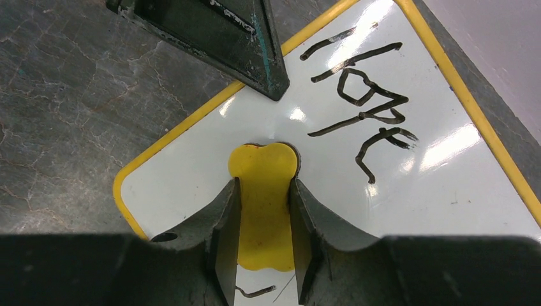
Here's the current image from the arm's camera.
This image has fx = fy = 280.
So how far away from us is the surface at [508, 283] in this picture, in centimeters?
Roughly 3 centimeters from the viewpoint.
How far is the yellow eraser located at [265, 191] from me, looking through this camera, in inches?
About 6 inches from the camera.
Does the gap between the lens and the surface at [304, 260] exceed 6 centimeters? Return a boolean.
true
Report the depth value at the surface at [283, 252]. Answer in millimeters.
Depth: 152 millimeters.
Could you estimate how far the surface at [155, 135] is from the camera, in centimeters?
Approximately 23 centimeters.
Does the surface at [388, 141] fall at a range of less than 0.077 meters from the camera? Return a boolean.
false
